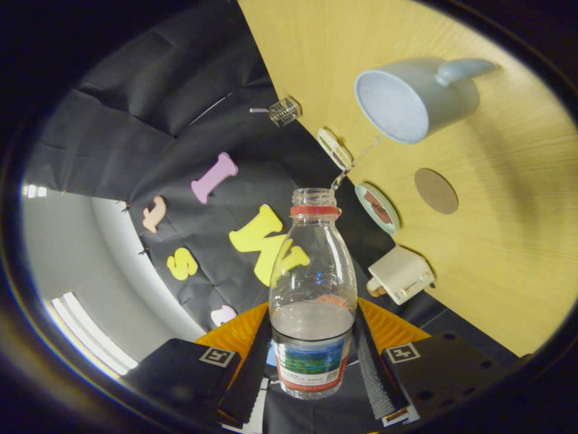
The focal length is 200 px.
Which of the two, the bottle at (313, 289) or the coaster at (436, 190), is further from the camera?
The coaster sits farther back.
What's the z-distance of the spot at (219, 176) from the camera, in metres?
Depth: 0.936 m.
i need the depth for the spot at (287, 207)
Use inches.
Somewhere near 33.7 in.
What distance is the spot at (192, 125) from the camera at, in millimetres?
It's 951 mm away.
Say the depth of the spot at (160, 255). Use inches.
About 43.9 in from the camera.
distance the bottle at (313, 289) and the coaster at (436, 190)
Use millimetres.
Approximately 310 mm.
